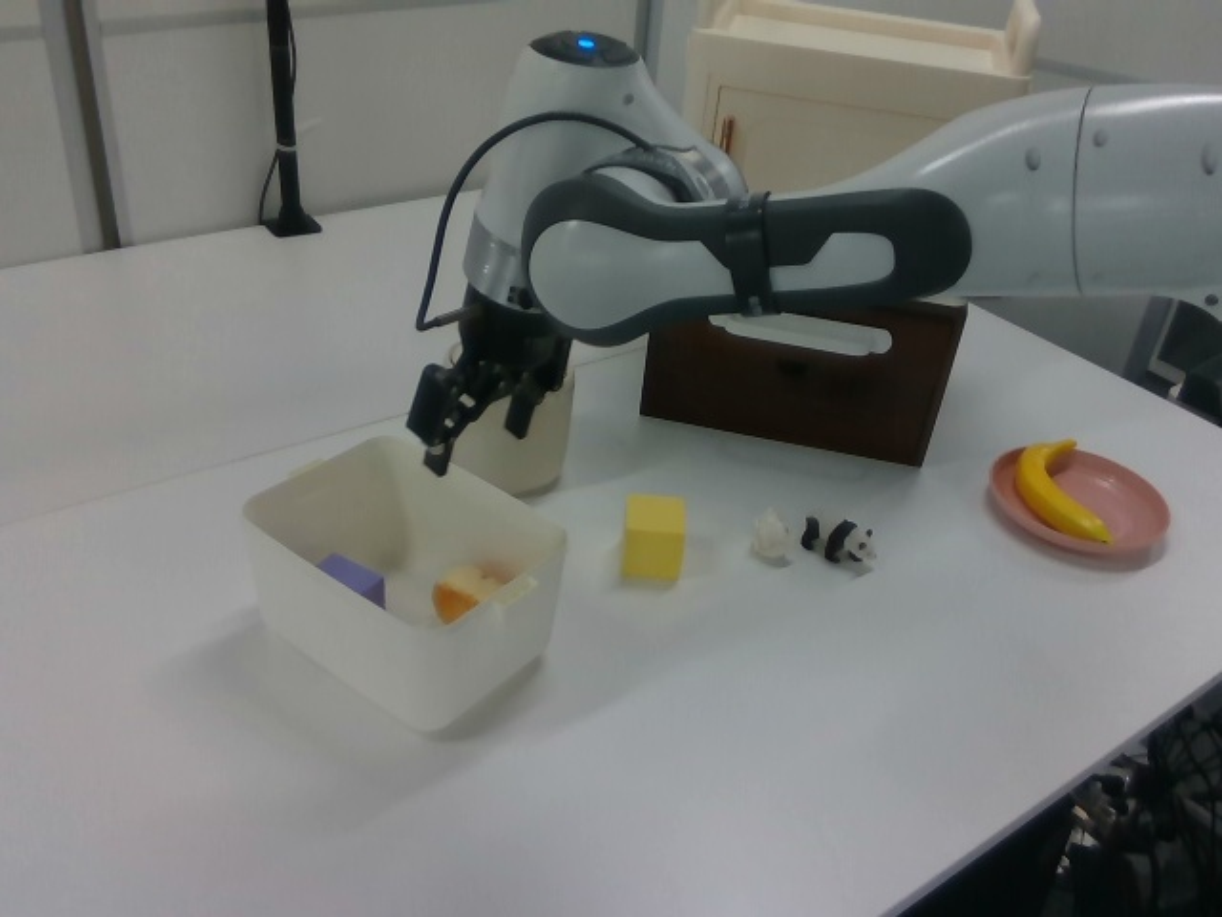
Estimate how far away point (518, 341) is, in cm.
83.8
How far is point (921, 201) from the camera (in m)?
0.597
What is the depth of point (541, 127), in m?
0.729
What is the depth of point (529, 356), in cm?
85.2
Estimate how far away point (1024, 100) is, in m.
0.624
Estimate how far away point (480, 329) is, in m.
0.840
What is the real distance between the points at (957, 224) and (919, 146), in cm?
5.7
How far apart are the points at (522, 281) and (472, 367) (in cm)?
9.2
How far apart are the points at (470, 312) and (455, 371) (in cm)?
4.6
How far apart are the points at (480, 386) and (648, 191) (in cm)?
25.6
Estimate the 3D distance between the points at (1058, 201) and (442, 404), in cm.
44.4
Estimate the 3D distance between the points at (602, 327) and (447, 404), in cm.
21.0
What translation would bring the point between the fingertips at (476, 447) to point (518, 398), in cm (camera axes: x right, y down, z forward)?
3.4, -4.1, 1.0
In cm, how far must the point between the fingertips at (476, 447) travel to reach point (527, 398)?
5.9
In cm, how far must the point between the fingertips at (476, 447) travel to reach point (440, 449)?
6.0
